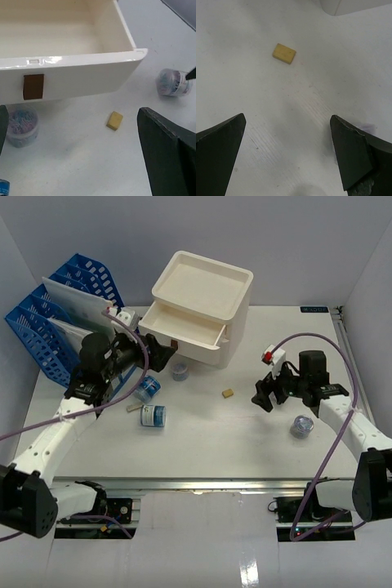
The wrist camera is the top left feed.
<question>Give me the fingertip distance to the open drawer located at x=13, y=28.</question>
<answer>I'd put it at 222 millimetres.</answer>
